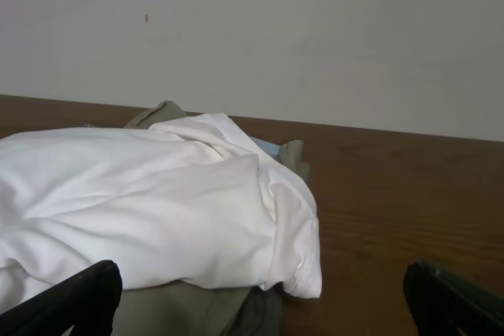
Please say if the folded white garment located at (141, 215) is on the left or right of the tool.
Left, as far as I can tell.
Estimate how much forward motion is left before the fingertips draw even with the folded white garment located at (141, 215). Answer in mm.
Roughly 98 millimeters.
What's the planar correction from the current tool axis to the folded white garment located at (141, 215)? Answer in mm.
It's 83 millimeters to the left and 46 millimeters down.
